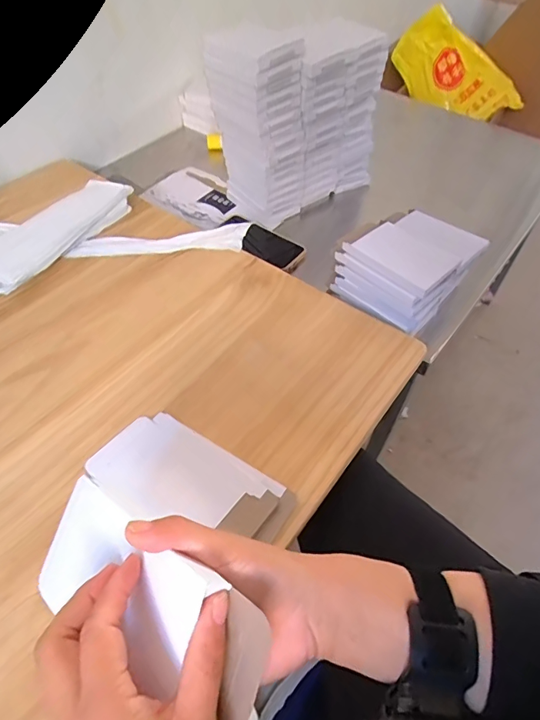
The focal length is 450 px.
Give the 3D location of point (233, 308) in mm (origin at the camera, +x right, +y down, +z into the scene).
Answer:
(-52, -73, 634)

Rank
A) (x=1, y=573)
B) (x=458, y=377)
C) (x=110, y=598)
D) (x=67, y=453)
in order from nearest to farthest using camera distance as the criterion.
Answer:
1. (x=110, y=598)
2. (x=1, y=573)
3. (x=67, y=453)
4. (x=458, y=377)

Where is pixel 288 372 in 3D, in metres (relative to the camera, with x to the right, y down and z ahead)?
(0.024, 0.016, 0.567)

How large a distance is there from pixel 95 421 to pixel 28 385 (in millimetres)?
110

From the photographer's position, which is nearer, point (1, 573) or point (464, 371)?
point (1, 573)

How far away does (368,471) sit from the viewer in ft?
1.793

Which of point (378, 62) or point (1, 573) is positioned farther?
point (378, 62)

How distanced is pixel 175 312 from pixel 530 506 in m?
0.888

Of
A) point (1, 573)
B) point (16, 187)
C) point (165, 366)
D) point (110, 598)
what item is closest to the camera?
point (110, 598)

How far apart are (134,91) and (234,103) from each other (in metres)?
0.384

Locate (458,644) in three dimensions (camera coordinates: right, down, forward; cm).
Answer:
(9.9, 15.0, 23.6)

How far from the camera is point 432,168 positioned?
1019mm

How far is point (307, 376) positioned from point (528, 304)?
1.114 meters

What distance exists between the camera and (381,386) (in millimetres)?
550

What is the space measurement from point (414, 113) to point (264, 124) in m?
0.655

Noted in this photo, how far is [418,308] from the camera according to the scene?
1.982 ft

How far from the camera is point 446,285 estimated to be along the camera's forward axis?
627mm

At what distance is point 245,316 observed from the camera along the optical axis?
2.044 ft

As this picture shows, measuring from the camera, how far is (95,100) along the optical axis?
898 millimetres

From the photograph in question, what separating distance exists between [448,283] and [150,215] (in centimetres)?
51.4

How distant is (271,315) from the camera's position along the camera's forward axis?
62.5 centimetres

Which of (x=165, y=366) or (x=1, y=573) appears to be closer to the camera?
(x=1, y=573)

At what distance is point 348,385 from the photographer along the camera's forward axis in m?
0.547
